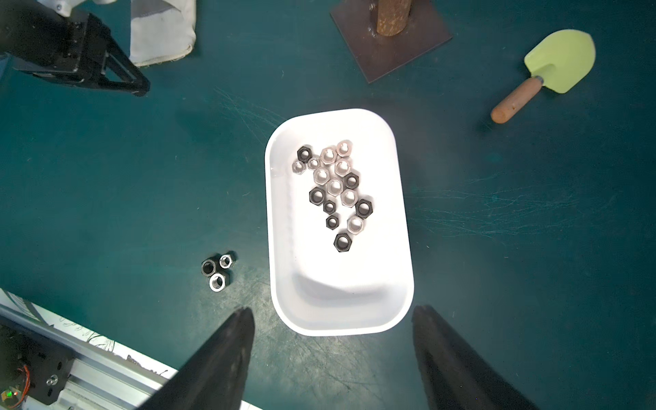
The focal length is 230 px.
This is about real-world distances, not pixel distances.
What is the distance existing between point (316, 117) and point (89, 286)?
0.431m

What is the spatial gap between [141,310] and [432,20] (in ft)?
2.022

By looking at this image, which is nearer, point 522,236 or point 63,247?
point 522,236

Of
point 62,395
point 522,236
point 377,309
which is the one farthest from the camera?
point 62,395

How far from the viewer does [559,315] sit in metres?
0.297

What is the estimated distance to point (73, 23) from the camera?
24.0cm

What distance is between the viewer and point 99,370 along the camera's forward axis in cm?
34.3

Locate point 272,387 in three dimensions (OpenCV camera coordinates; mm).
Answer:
(-75, 243, 318)

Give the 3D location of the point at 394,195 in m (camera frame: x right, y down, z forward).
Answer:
(0.084, -0.005, 0.283)

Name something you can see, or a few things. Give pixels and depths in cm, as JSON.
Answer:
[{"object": "desk", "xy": [106, 177], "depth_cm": 38.5}, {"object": "storage box", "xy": [341, 319], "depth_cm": 28.0}]

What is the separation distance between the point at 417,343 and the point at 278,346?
0.286 m

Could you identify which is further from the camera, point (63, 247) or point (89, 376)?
point (63, 247)

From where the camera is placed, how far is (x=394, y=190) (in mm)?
282

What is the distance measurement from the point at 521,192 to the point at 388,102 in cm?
22.3

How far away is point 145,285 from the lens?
0.354m

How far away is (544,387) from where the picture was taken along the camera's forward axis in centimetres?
28.8

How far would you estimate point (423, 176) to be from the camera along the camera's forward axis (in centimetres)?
33.6

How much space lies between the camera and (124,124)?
1.297 ft
